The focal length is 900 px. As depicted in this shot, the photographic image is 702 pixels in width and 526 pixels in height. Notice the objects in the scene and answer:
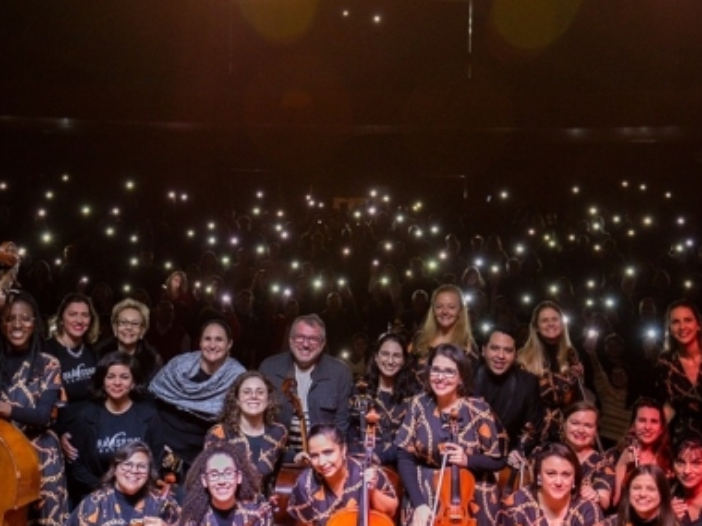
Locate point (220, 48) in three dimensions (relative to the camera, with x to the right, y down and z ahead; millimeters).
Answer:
(-1701, -2798, 12131)

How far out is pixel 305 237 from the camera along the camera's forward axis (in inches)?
508

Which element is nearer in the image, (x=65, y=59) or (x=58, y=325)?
(x=58, y=325)

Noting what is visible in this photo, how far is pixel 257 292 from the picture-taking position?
8636mm

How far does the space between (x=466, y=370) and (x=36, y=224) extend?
8.95m

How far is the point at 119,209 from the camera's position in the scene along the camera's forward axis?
13.4 metres

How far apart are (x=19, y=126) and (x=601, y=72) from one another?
7.92 m

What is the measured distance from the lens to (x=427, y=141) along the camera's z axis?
14788 mm

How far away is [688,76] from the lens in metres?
11.5

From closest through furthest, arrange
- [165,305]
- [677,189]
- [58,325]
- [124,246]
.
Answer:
[58,325]
[165,305]
[124,246]
[677,189]

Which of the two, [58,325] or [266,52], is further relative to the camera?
[266,52]

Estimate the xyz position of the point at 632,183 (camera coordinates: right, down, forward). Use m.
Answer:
(4.39, -1.23, 14.02)

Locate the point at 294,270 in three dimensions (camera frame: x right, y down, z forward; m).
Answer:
(-0.60, 0.08, 9.76)

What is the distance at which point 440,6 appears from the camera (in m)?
11.8

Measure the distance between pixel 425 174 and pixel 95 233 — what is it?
5681 mm

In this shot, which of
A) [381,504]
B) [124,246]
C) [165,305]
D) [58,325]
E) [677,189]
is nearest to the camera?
[381,504]

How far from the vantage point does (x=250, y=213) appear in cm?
1412

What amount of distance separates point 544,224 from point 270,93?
4511 mm

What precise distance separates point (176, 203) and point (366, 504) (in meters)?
11.1

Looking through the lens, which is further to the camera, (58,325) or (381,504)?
(58,325)

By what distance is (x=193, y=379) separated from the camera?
4.77 meters

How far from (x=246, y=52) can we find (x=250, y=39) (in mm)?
173

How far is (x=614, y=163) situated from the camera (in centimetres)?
1417
